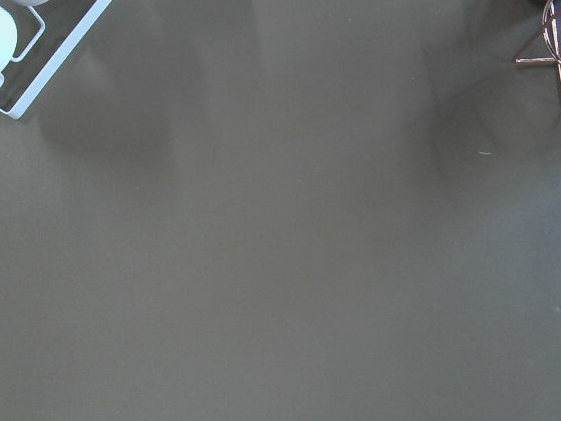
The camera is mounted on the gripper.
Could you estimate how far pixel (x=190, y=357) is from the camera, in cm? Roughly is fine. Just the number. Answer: 38
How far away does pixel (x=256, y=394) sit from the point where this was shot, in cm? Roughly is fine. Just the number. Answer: 37
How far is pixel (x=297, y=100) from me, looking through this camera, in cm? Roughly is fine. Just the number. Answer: 41
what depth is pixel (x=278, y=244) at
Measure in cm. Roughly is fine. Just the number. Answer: 39
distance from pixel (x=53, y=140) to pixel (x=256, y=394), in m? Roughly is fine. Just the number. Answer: 0.28
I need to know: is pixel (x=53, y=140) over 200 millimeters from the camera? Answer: Yes.
